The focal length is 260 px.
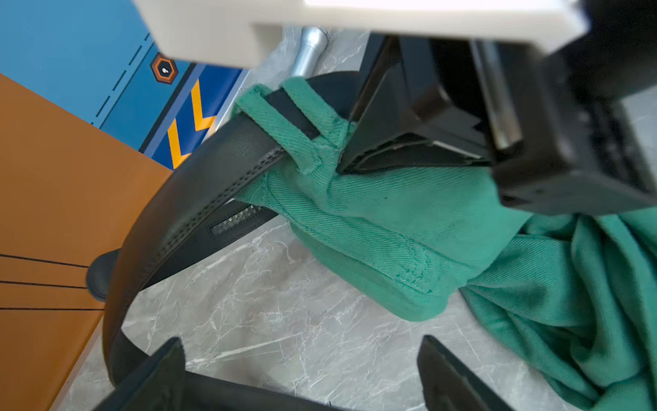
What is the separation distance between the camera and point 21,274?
1.116 feet

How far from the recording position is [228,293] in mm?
373

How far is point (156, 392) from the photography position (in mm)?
67

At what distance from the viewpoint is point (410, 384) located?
0.916ft

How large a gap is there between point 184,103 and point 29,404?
55.2cm

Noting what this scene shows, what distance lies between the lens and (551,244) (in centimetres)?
22.8

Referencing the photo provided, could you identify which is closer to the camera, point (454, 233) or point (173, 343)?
point (173, 343)

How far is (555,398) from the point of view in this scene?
0.249 m

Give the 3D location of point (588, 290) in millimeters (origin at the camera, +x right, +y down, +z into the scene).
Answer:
(184, 56, 209)

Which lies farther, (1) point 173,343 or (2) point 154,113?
(2) point 154,113

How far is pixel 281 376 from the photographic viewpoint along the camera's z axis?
31.7 centimetres

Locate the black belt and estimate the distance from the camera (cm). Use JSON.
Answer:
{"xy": [187, 198], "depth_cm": 12.4}

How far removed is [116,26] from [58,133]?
0.539ft

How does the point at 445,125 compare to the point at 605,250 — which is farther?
the point at 605,250

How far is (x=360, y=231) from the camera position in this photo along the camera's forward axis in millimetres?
182

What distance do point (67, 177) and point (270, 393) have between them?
402 mm

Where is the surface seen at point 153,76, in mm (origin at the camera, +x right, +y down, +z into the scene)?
(-292, -200, 408)

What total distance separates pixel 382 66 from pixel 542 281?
0.715 feet
